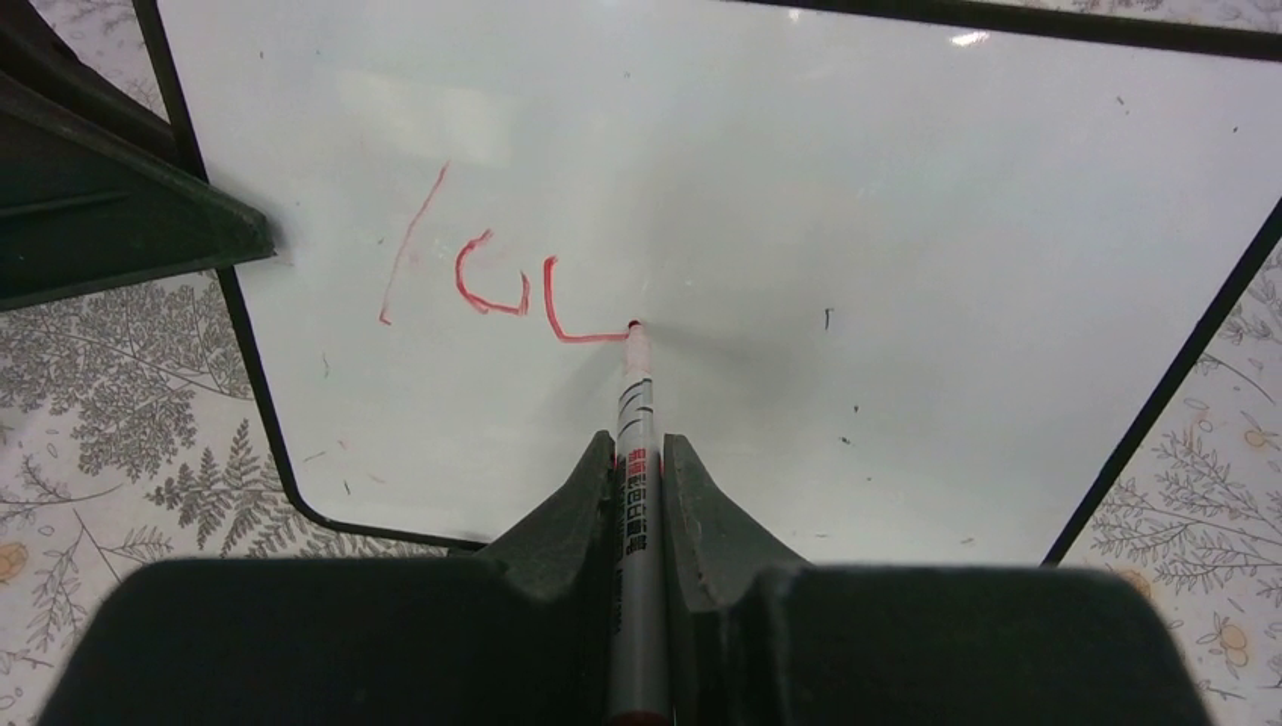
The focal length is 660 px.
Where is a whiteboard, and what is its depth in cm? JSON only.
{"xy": [915, 220], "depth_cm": 17.5}
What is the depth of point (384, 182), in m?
0.18
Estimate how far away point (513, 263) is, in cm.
19.5
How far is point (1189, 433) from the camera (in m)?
0.31
